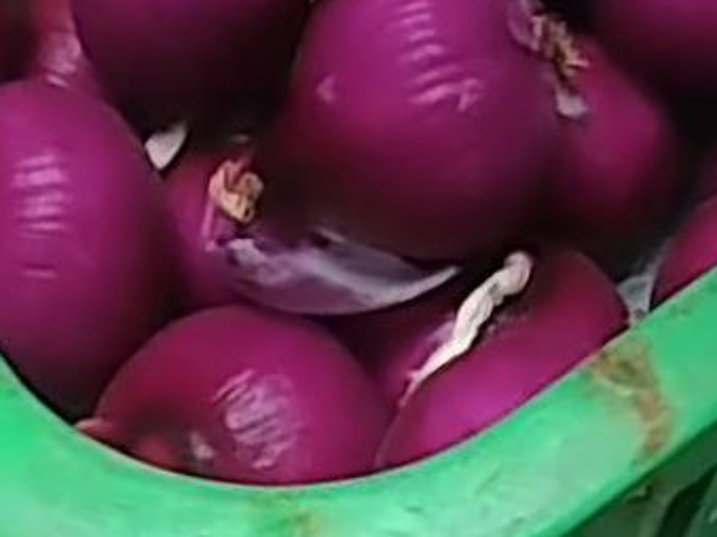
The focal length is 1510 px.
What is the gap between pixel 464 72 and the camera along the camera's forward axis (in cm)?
44.5

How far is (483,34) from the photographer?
44.9 cm

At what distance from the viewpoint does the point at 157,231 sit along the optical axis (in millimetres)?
499

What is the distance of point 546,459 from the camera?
0.20 m

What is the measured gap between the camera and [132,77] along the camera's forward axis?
0.51 metres

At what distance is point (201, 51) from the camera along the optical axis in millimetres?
499

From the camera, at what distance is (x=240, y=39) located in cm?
49.6

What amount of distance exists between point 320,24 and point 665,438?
0.932ft

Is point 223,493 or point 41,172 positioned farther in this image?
point 41,172

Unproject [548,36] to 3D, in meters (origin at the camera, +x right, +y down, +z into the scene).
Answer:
(0.059, -0.072, 0.472)

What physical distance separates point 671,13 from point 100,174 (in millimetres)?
196

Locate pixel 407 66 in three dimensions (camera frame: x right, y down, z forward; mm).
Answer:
(14, -60, 448)

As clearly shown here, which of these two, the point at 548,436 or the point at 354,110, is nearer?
the point at 548,436

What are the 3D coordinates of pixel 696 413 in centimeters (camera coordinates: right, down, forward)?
(4.6, 2.0, 20.5)

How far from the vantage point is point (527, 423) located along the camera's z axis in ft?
0.68

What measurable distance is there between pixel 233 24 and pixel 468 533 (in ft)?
1.05

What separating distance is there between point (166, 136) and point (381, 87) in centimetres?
10.6

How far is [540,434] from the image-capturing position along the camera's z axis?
20.5 centimetres

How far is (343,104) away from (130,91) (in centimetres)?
9.8

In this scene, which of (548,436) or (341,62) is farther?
(341,62)

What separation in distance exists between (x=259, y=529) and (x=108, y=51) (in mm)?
332
